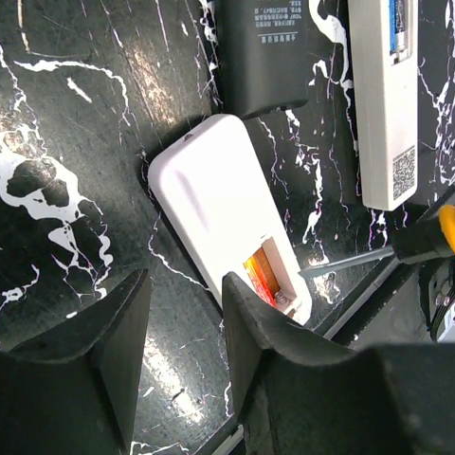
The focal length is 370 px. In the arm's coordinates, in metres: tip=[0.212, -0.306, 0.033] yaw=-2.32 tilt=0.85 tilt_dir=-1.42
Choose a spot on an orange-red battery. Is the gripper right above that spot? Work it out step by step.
Orange-red battery: pixel (263, 274)
Where the gripper would land: (155, 263)
Gap right in the image ≈ 0.052 m
Gap up in the image ≈ -0.010 m
Image right, in the arm's axes = (cos(yaw), sin(yaw)) = (cos(-2.32), sin(-2.32)) = (-0.681, -0.732)
Image up, in the arm's axes = (-sin(yaw), cos(yaw)) = (0.732, -0.681)
Move = gap right × image right + gap up × image up = 0.052 × (-0.681, -0.732) + (-0.010) × (0.732, -0.681) = (-0.043, -0.031) m
Goal = tip + move = (0.212, -0.306) + (-0.043, -0.031) = (0.169, -0.337) m
Distance to move = √((-0.043)² + (-0.031)²) = 0.053 m
Lined up (within 0.02 m)? 0.053 ≥ 0.02, so no
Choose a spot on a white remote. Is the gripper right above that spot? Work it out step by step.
White remote: pixel (215, 209)
Where the gripper would land: (155, 263)
Gap right in the image ≈ 0.019 m
Gap up in the image ≈ 0.026 m
Image right, in the arm's axes = (cos(yaw), sin(yaw)) = (cos(-2.32), sin(-2.32)) = (-0.681, -0.732)
Image up, in the arm's axes = (-sin(yaw), cos(yaw)) = (0.732, -0.681)
Move = gap right × image right + gap up × image up = 0.019 × (-0.681, -0.732) + 0.026 × (0.732, -0.681) = (0.006, -0.032) m
Goal = tip + move = (0.212, -0.306) + (0.006, -0.032) = (0.218, -0.338) m
Distance to move = √(0.006² + (-0.032)²) = 0.033 m
Lined up (within 0.02 m)? 0.033 ≥ 0.02, so no
